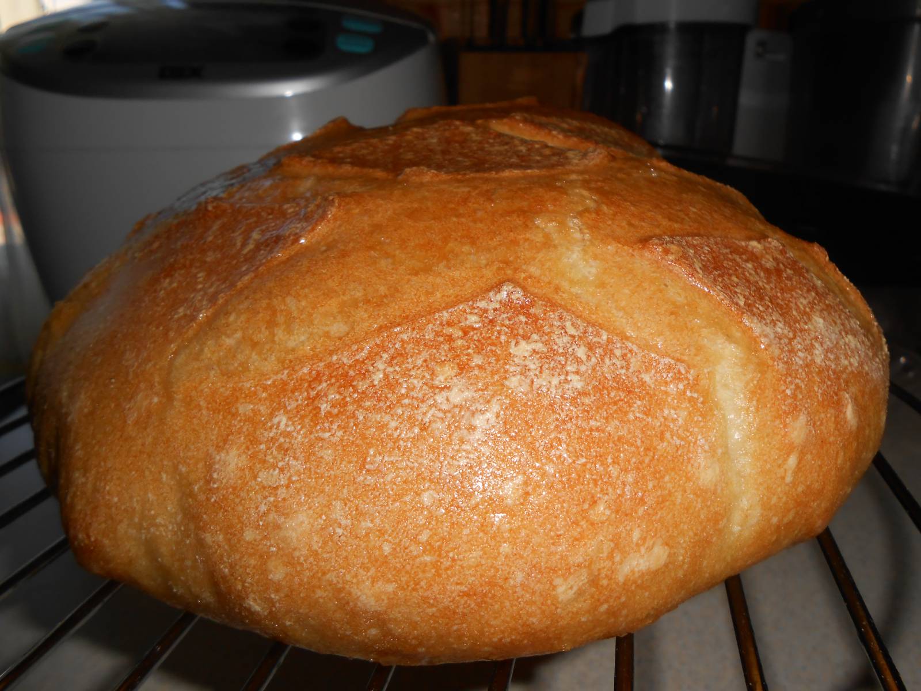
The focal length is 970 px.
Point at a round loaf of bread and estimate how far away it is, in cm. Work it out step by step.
Position in the image: (454, 391)
Endpoints: (35, 417), (886, 366)
Size in pixels = sqrt((886 - 35)**2 + (417 - 366)**2) = 853 px
Real size ~ 22.0 cm
Depth = focal length * real size / size in pixels = 970 * 22.0 / 853 = 25.0 cm
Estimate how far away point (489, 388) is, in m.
0.234
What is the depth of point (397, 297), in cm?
24.9
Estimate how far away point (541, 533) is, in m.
0.230
